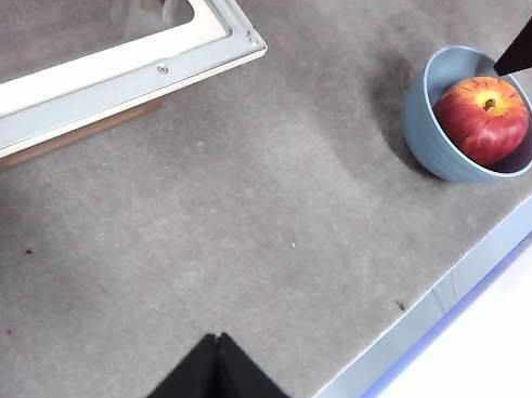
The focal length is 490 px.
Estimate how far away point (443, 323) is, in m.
0.397
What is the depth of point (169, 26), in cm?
39.1
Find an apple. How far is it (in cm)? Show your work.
Location: (480, 119)
Edge pixels: (454, 85), (517, 148)
Size in the image = sqrt((517 - 454)^2 + (148 - 85)^2) = 89 px
True size ≈ 7.2 cm
Distance = focal length * true size / size in the image = 490 * 7.2 / 89 = 39.6 cm
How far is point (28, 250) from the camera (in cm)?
30.3
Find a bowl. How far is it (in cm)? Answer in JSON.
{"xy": [429, 142], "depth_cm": 39.8}
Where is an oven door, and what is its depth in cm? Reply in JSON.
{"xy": [77, 82], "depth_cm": 29.9}
